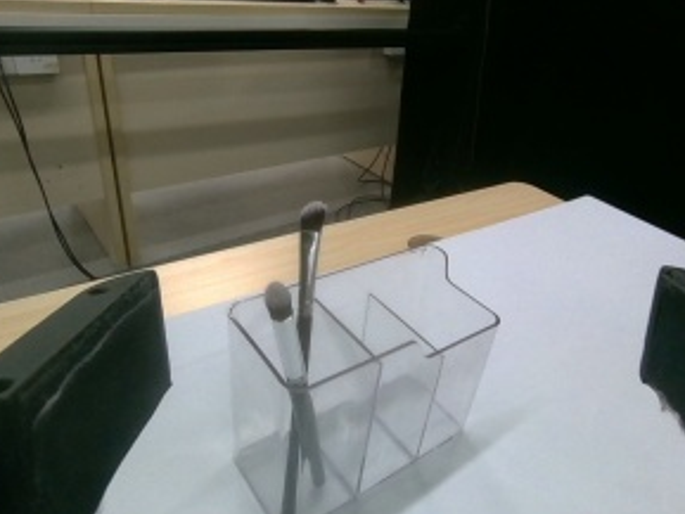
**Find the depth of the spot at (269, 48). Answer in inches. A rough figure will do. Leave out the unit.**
42

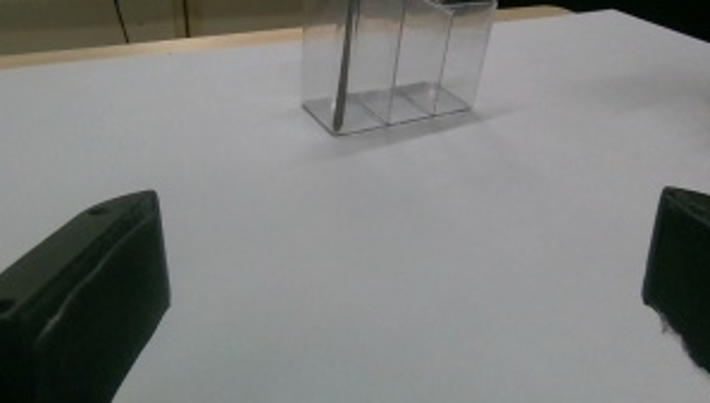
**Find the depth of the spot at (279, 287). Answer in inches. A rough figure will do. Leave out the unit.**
9

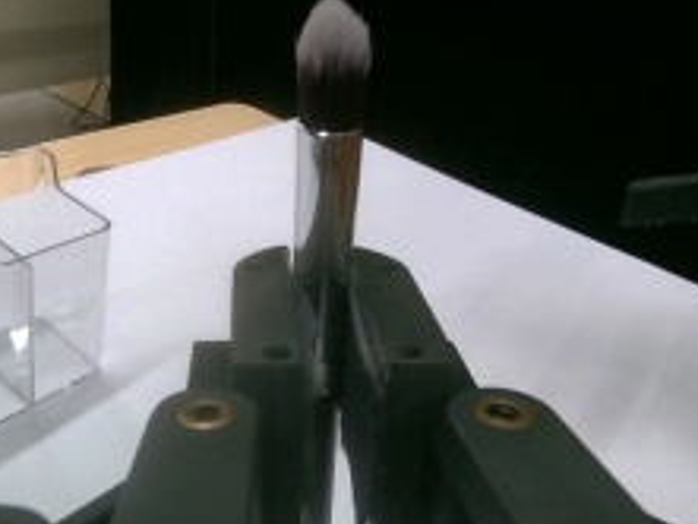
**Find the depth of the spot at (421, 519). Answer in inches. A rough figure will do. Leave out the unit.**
3

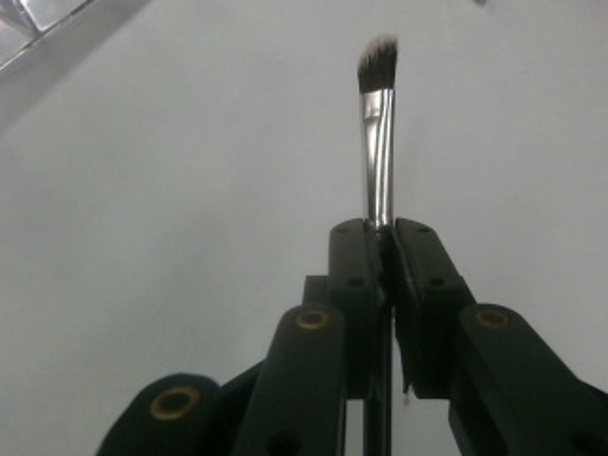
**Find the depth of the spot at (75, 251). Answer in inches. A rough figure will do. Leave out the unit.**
6

